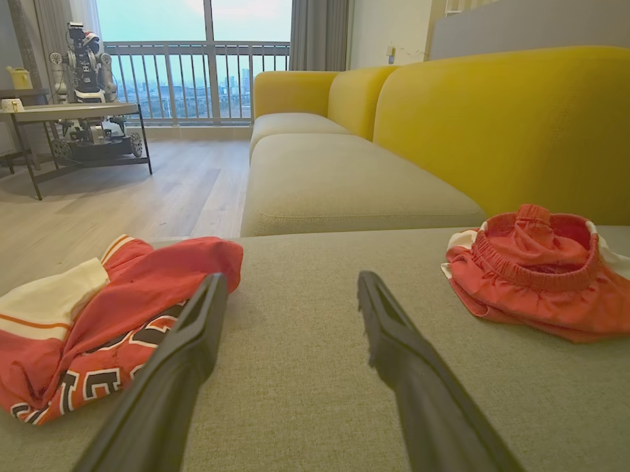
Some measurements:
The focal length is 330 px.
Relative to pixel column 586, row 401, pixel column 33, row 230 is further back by 1.13 metres.
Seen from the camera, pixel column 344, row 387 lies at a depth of 0.26 metres.
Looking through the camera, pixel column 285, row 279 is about 0.39 metres away.
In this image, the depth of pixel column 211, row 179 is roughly 2.23 metres.
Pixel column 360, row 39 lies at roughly 3.04 metres from the camera.
